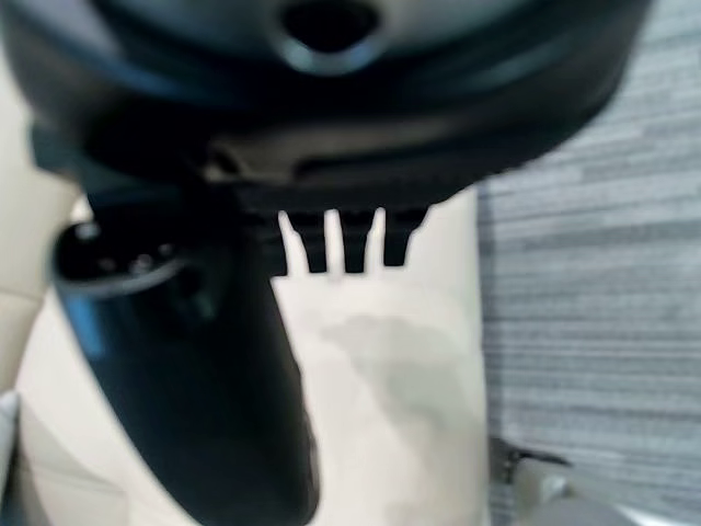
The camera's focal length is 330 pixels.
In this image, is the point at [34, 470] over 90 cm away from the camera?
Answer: No
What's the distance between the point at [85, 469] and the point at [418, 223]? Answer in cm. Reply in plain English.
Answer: The real-world distance between the point at [85, 469] and the point at [418, 223] is approximately 48 cm.
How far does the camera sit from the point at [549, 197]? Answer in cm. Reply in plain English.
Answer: The distance between the lens and the point at [549, 197] is 61 cm.
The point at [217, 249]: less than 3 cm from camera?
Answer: No
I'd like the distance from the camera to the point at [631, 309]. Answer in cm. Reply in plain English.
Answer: The distance between the lens and the point at [631, 309] is 51 cm.
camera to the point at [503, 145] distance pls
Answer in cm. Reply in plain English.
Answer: Measured from the camera, the point at [503, 145] is 6 cm away.
